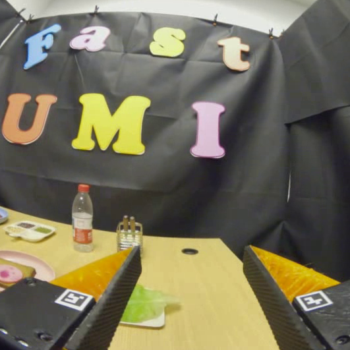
Q1. I want to know how far the point at (x=236, y=90) is from the camera.
A1. 991mm

Q2. what is distance between the point at (x=252, y=144) and the point at (x=208, y=285)
A2. 812mm

Q3. Give the range difference of the point at (x=252, y=144) relative to the bottle at pixel (x=81, y=218).
A3. 449mm

Q4. Report the depth value at the point at (x=28, y=133).
A4. 875mm

Q5. What's the distance to the point at (x=208, y=285) from the camera position?
A5. 418mm

